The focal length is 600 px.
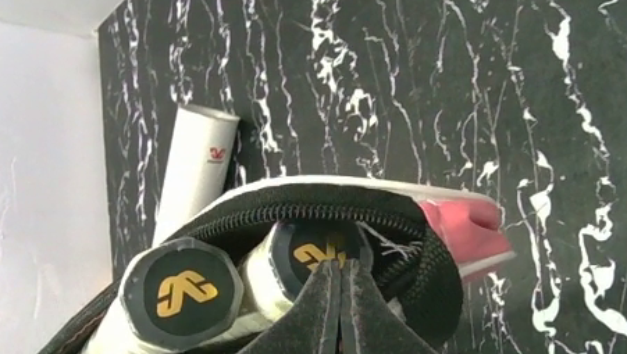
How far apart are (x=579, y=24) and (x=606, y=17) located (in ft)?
0.059

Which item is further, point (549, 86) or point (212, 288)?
point (549, 86)

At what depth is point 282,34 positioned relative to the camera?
0.621 meters

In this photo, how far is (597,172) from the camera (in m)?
0.369

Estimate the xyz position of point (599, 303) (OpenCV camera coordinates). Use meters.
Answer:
(0.179, 0.079, 0.362)

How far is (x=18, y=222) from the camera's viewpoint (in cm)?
88.8

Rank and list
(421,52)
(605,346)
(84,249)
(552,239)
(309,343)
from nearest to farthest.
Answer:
(309,343) → (605,346) → (552,239) → (421,52) → (84,249)

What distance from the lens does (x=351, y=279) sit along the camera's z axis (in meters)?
0.125

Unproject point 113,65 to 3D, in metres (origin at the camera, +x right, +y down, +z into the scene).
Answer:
(-0.302, -0.168, 0.933)

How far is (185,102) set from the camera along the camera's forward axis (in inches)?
29.85

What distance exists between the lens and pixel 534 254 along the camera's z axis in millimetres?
397

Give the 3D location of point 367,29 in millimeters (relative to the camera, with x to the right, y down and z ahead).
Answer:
(48, -129, 529)

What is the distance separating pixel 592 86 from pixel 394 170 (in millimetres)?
173

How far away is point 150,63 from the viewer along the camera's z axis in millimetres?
838

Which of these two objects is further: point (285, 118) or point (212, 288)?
point (285, 118)

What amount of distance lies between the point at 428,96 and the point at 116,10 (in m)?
0.635

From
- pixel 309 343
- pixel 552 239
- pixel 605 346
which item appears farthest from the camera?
pixel 552 239

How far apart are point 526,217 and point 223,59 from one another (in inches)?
16.60

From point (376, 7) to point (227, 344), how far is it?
41.7 centimetres

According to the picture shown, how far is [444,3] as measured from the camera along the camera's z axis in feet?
1.540

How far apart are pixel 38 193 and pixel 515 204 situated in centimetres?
74.5

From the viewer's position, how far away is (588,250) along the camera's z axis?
36.9 cm

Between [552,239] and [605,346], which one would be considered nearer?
[605,346]
